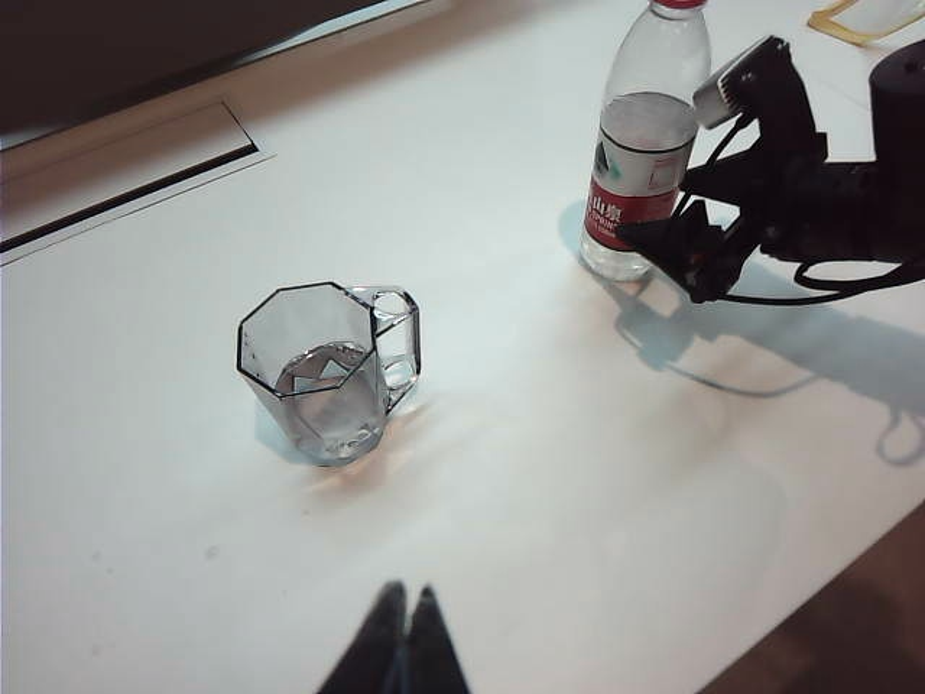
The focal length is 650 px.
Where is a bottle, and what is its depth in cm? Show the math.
Position in the image: (646, 130)
Endpoints: (601, 127), (691, 147)
Apparent size = √((691 - 601)² + (147 - 127)²) = 92 px
Real size ≈ 6.0 cm
Depth = focal length · real size / apparent size = 650 · 6.0 / 92 = 42.4 cm
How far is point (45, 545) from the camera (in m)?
0.42
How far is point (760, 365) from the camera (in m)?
0.48
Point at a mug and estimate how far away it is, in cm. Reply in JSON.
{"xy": [328, 353], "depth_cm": 44.6}
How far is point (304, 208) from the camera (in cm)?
58.7
